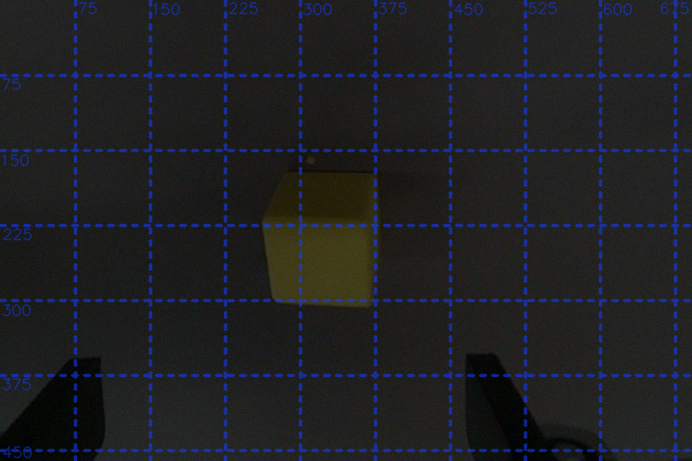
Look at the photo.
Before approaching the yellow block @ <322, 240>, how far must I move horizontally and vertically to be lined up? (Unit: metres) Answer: right by 0.010, up by 0.001
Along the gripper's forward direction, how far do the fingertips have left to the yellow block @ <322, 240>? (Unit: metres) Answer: 0.118
